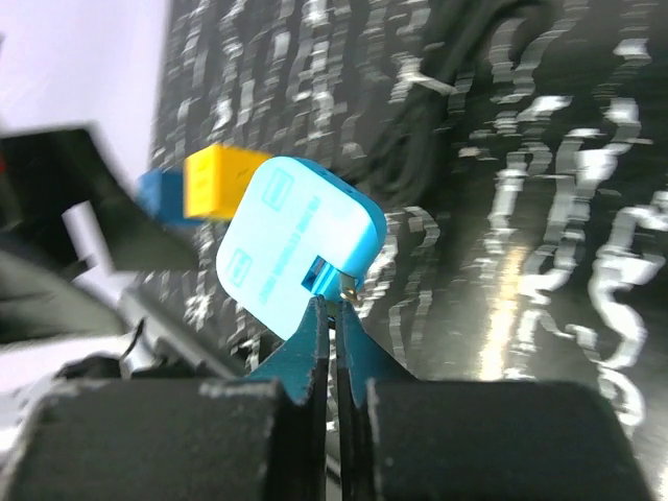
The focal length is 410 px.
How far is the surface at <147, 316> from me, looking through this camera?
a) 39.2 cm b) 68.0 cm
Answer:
b
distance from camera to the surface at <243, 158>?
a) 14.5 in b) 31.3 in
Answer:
a
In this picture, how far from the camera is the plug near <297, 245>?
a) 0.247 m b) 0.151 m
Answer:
b
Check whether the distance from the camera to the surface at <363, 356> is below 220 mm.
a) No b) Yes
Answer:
b
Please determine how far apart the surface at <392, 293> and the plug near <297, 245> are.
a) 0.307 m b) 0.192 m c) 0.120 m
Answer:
b
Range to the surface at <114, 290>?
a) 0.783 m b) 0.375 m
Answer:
a
